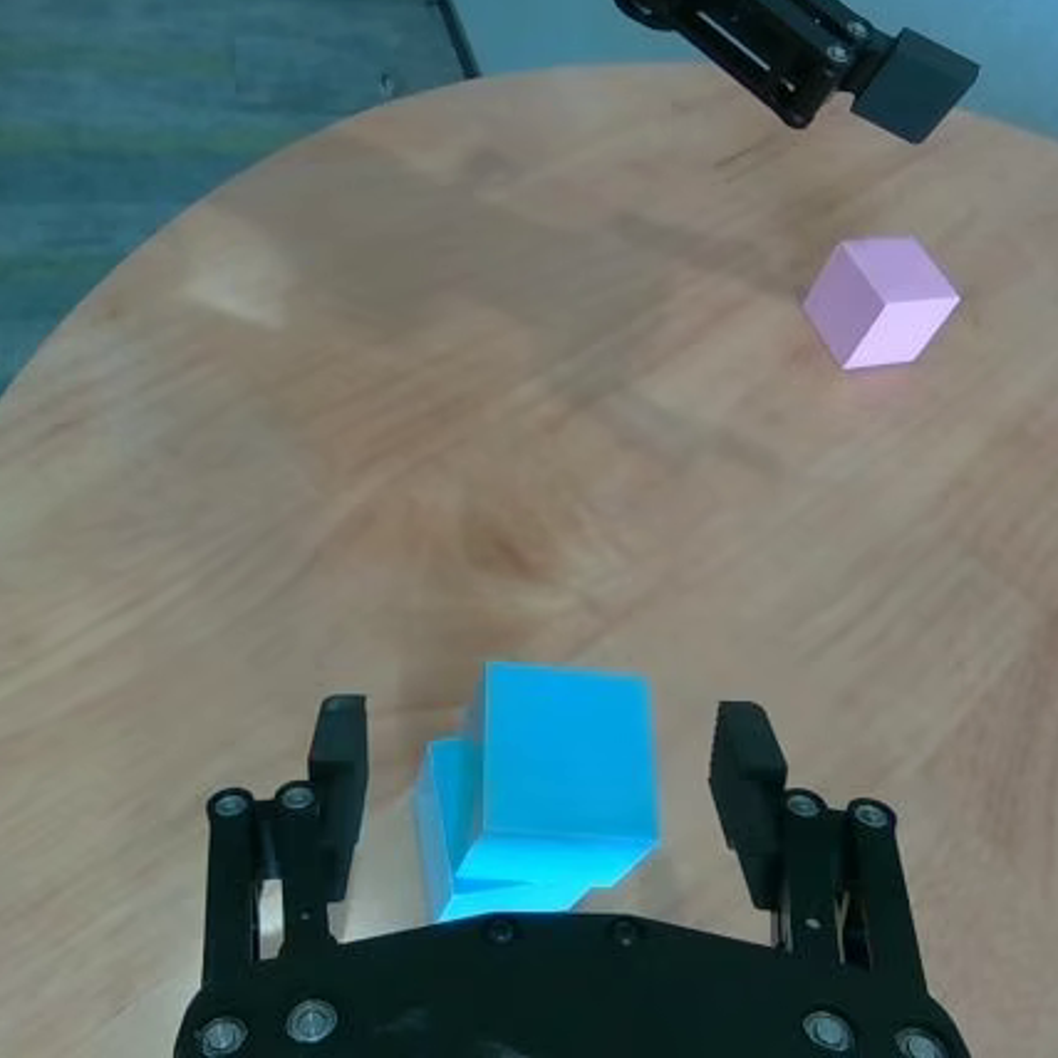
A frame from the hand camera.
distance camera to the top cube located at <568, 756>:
16 cm
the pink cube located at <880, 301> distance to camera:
30 cm
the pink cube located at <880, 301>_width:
4 cm
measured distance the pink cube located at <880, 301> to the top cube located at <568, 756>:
21 cm
